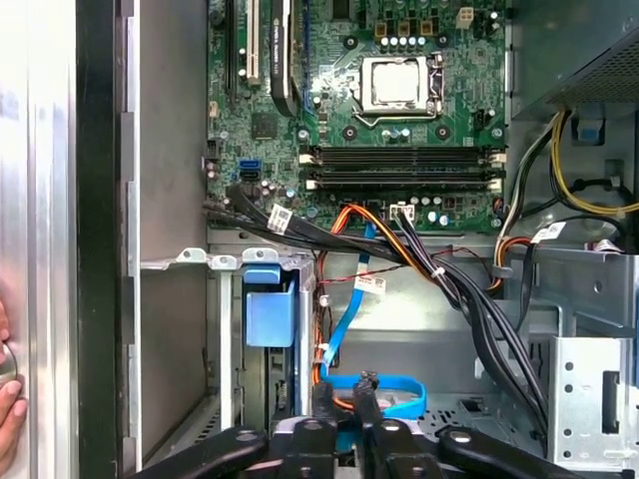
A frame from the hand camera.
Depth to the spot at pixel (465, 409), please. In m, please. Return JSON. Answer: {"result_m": 0.312}
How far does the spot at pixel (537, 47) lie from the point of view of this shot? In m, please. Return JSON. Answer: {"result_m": 0.280}
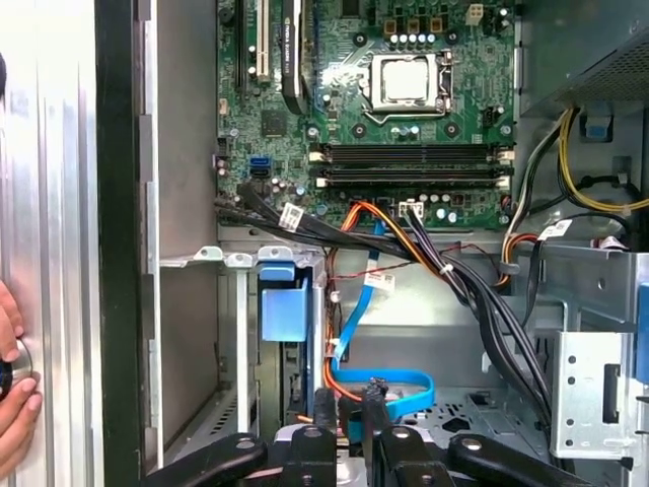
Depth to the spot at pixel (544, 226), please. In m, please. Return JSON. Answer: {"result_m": 0.333}
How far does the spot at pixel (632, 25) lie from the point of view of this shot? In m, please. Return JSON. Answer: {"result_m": 0.197}
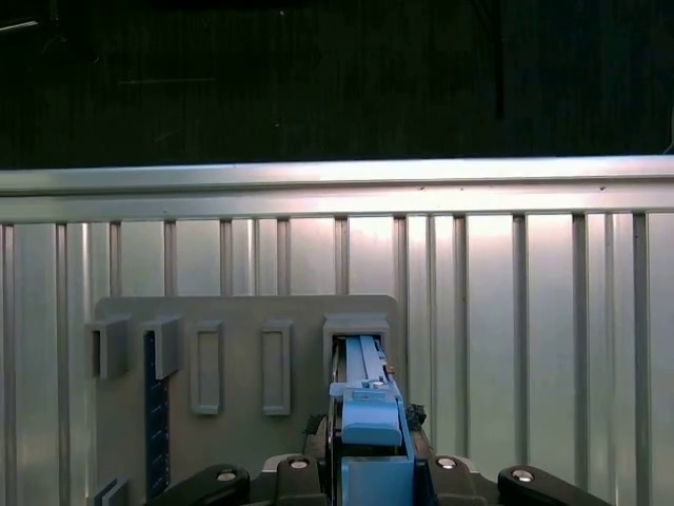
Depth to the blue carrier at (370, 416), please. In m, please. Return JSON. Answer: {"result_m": 0.134}
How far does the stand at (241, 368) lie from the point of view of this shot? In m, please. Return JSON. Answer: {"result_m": 0.275}
